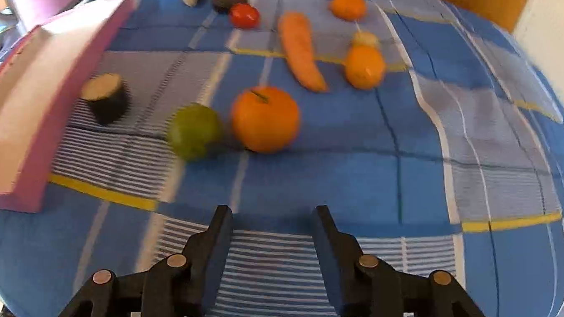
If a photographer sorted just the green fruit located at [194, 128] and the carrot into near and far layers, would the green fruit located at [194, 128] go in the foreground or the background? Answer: the foreground
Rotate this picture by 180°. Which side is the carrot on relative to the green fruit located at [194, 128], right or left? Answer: left
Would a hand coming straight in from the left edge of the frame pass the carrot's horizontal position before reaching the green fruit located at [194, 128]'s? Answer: no
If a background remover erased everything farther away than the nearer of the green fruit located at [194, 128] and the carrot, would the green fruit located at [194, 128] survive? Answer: yes
